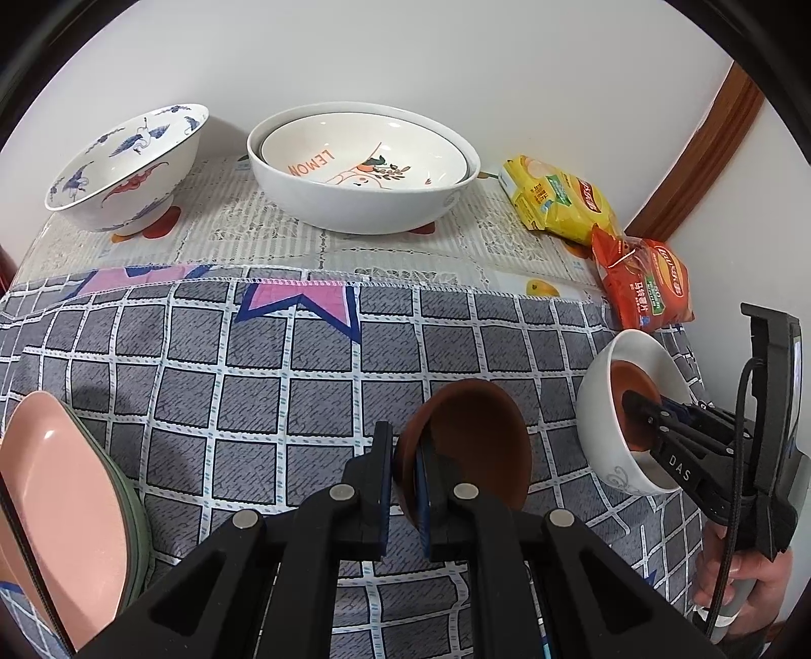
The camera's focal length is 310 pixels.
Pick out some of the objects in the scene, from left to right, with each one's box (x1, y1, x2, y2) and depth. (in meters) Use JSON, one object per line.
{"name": "white bowl", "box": [247, 101, 481, 234], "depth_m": 0.183}
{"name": "white bowl", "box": [261, 113, 467, 190], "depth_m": 0.278}
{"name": "yellow chip bag", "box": [499, 155, 621, 246], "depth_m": 0.269}
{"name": "white bowl", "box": [576, 330, 692, 495], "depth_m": 0.154}
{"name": "red chip bag", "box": [592, 225, 694, 333], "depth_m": 0.233}

